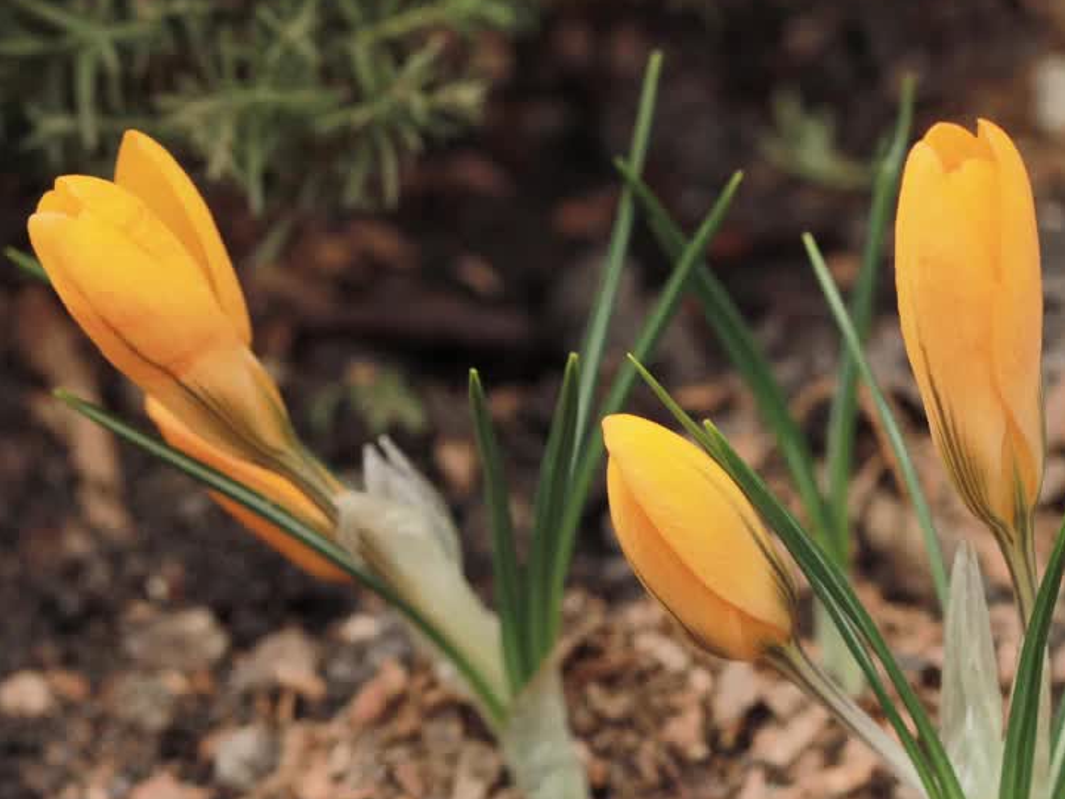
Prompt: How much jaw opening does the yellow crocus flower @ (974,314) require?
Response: About 1.3 cm

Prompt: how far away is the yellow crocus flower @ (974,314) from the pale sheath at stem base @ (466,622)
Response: About 7.6 cm

